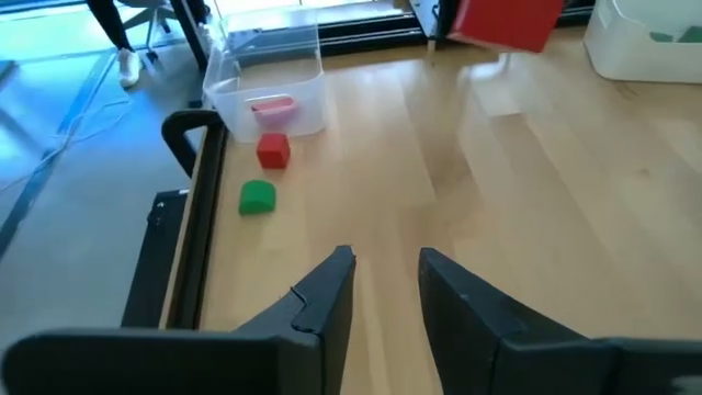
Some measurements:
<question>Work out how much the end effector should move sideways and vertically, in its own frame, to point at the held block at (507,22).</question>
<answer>Move 42mm to the right and 72mm up.</answer>
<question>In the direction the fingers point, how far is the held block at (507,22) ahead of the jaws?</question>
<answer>It's 38mm.</answer>
